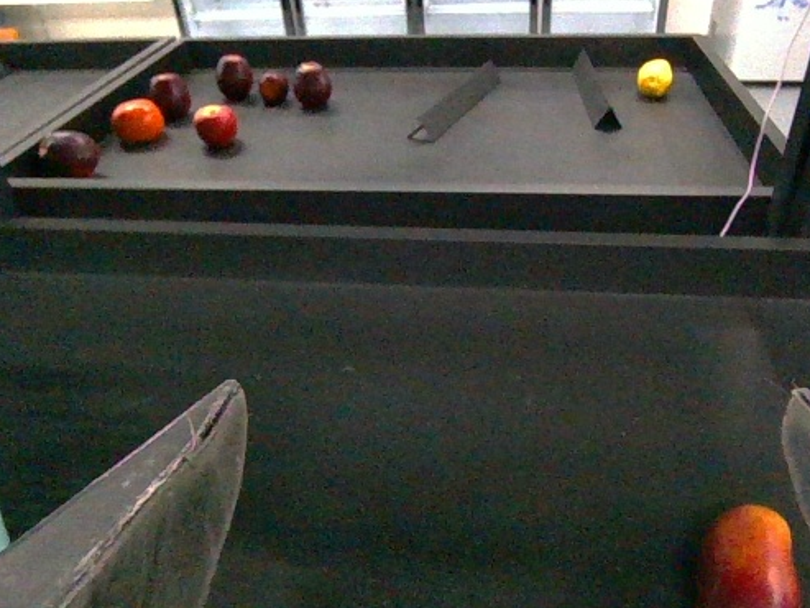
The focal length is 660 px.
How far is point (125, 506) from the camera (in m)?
0.071
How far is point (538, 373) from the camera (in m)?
0.681
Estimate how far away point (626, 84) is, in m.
1.393
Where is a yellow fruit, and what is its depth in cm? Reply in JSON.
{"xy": [654, 73], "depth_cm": 130.5}
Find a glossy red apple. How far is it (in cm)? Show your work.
Position in the image: (312, 86)
Edge pixels: (312, 61), (312, 109)
Span in pixels = 109 - 61 = 48 px
Actual span ≈ 9.1 cm
Distance = focal length × actual span / span in pixels = 660 × 9.1 / 48 = 125.1 cm
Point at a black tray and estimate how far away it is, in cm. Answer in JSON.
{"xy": [505, 428], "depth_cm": 62.1}
